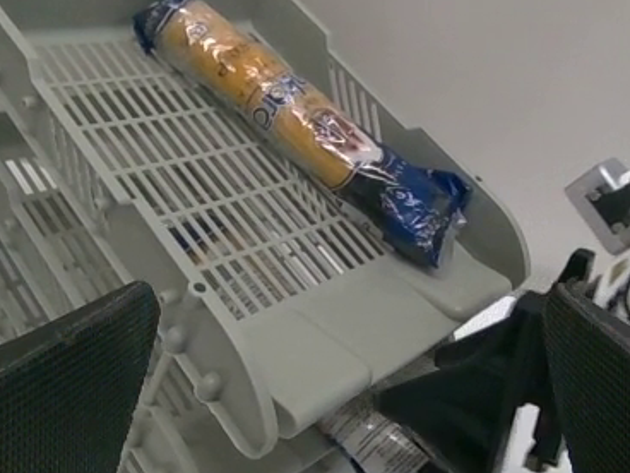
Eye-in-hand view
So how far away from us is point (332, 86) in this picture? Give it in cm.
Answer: Roughly 54.0 centimetres from the viewpoint.
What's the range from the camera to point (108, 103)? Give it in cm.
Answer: Roughly 44.3 centimetres.
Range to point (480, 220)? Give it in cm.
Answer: Somewhere near 47.3 centimetres.
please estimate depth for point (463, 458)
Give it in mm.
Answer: 348 millimetres from the camera.
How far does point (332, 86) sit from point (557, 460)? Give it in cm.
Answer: roughly 33.0 centimetres
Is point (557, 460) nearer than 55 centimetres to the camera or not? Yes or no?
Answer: yes
